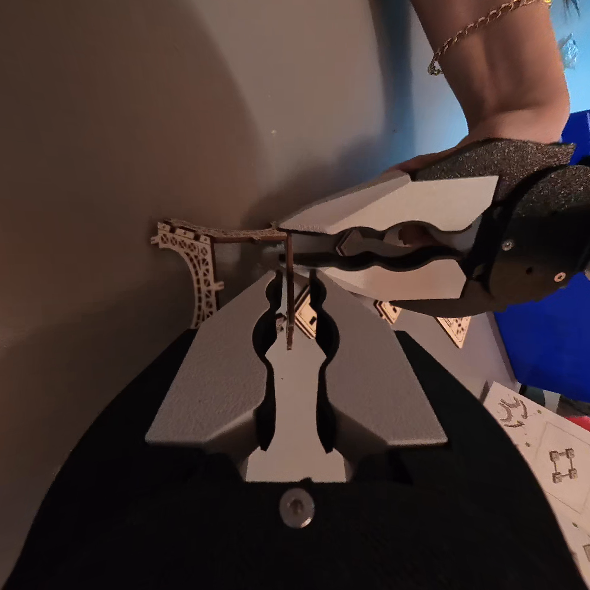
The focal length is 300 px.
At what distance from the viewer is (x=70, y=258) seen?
0.117 m

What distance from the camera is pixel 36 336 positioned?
0.111 m

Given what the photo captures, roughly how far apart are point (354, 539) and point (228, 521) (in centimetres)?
2.0

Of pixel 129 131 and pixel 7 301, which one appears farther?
pixel 129 131

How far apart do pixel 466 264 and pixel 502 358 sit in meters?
0.298

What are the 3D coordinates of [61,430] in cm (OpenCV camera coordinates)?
(-8.9, 5.2, 11.5)

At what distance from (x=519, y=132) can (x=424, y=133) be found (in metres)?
0.101

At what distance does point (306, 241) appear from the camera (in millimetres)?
189

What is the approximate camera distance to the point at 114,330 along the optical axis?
0.126m

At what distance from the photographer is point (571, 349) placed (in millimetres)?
325

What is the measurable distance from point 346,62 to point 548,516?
10.21 inches

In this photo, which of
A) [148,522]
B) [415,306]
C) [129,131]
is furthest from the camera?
[415,306]

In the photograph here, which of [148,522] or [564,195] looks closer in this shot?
[148,522]

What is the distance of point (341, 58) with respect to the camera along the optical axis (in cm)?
21.0

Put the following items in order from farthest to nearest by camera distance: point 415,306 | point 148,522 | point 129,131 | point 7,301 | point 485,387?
point 485,387 > point 415,306 > point 129,131 > point 7,301 > point 148,522

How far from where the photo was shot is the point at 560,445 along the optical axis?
30.3 centimetres

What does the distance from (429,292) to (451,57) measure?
6.70 inches

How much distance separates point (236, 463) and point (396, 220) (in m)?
0.121

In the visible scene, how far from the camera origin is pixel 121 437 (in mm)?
64

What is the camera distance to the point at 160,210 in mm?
138

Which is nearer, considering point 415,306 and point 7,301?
point 7,301

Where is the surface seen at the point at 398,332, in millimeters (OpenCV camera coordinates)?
(33, 12, 94)

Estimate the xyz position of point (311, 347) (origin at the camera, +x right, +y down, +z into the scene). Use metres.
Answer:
(0.011, 0.034, 0.191)
